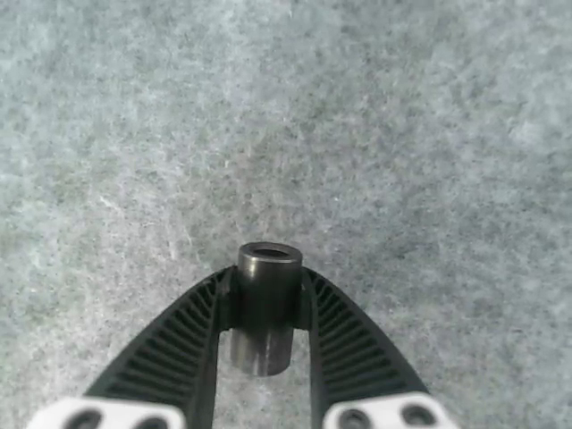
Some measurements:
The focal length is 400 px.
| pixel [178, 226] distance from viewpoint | 0.148 m |
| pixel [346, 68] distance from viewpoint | 0.138 m |
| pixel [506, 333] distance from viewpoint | 0.131 m |
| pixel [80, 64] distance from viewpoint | 0.154 m |
